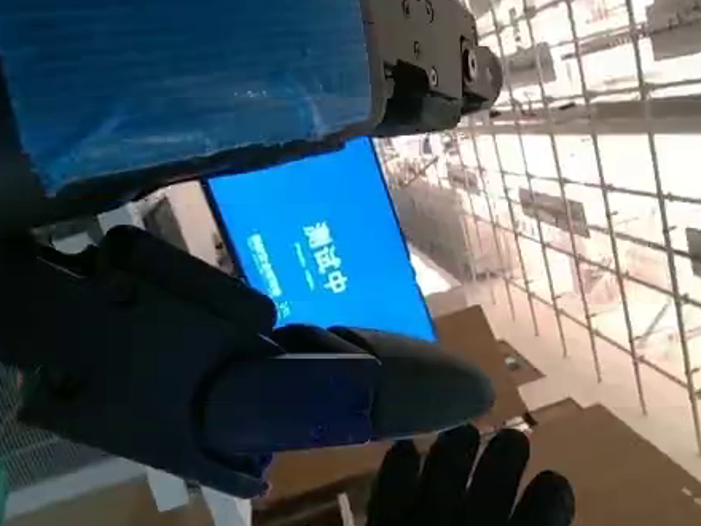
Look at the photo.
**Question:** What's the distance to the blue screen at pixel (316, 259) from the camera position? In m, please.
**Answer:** 1.343

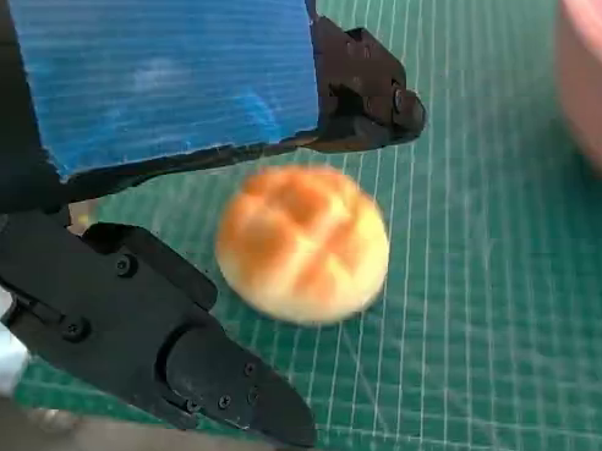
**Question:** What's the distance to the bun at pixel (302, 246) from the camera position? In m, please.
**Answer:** 0.189

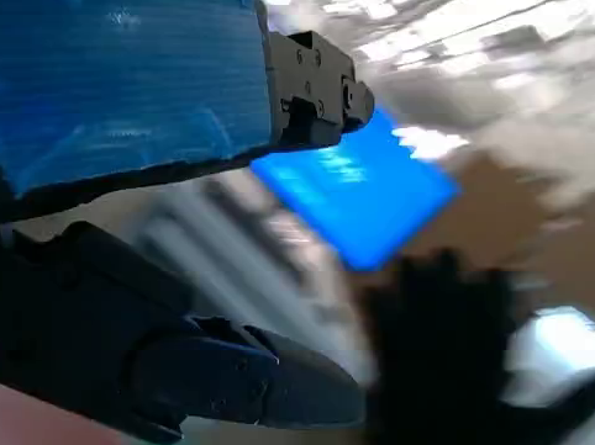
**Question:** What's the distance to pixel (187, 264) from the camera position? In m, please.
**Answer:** 1.178

